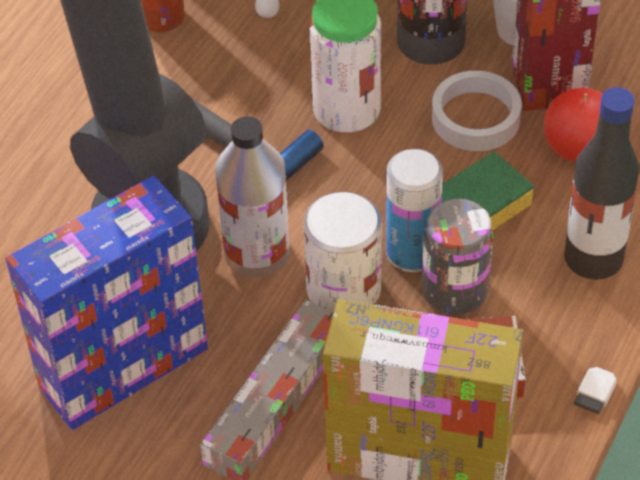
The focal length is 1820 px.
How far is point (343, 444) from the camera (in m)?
1.639
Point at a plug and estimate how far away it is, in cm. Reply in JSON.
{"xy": [595, 390], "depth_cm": 171.5}
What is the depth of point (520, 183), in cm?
185.1
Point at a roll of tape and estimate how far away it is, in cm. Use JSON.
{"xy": [475, 135], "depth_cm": 190.2}
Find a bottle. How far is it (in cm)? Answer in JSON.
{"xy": [252, 202], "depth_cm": 173.2}
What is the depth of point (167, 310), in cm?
168.2
